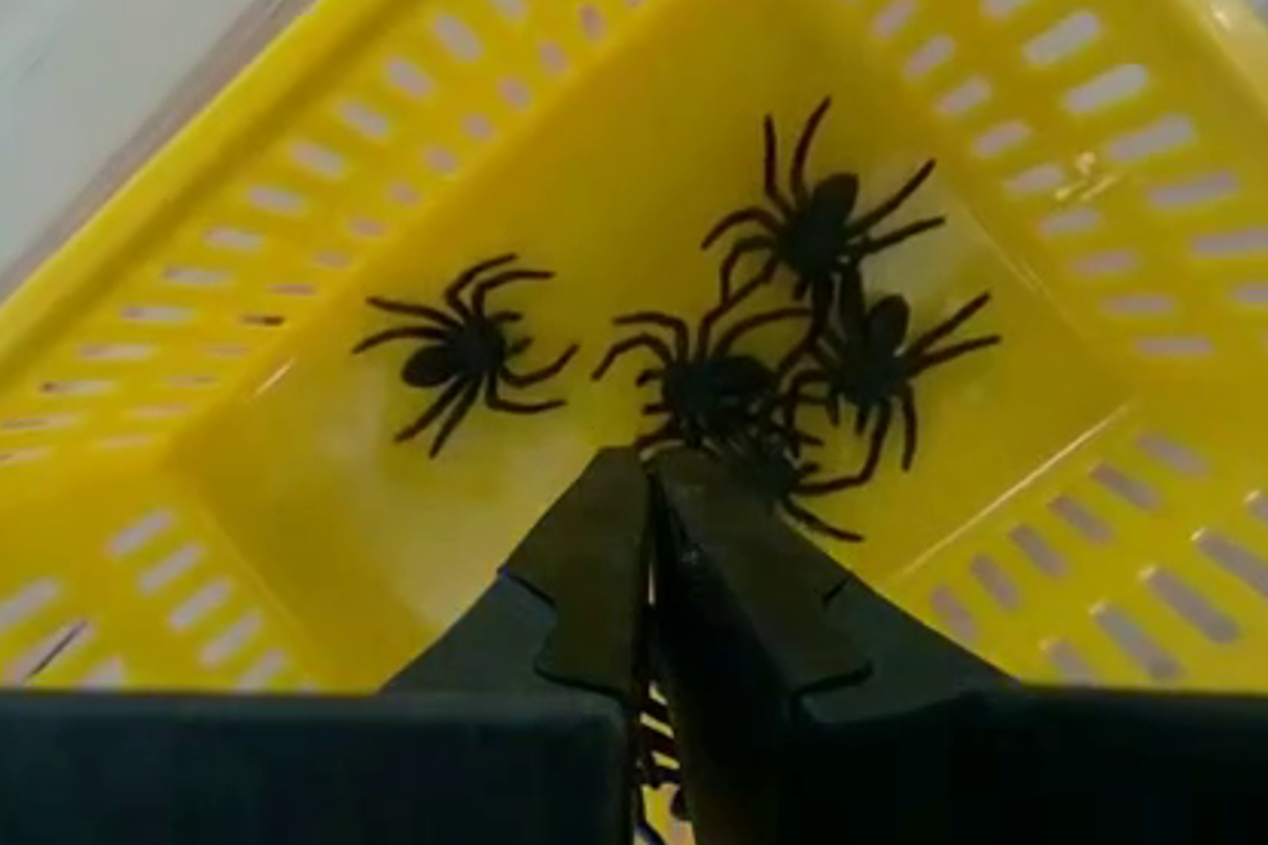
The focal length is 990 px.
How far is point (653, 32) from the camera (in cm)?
14.2
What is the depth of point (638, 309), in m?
0.15
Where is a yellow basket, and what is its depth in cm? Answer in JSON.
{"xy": [1211, 504], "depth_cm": 11.7}
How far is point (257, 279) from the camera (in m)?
0.13
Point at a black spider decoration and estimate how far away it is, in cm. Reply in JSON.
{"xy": [717, 382], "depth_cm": 14.7}
